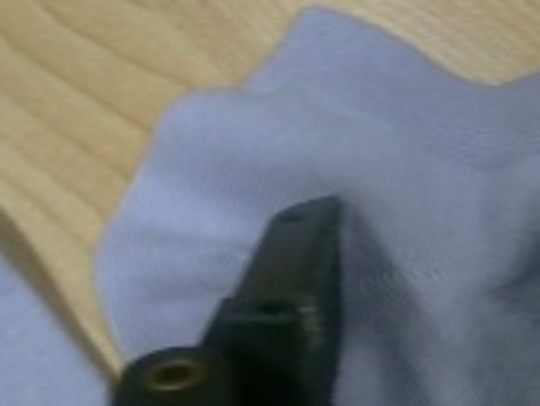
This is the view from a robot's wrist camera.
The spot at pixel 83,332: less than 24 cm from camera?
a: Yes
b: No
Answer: a
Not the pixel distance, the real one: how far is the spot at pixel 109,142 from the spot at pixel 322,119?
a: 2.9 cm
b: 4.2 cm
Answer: b
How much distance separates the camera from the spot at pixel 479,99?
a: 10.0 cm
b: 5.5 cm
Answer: a
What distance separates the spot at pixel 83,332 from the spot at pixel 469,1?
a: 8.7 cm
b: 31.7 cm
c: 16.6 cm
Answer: a
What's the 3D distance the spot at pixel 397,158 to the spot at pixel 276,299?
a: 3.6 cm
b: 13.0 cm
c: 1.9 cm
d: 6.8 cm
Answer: a
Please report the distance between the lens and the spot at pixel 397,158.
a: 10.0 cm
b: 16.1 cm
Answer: a
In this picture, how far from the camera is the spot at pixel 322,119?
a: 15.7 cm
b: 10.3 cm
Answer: b
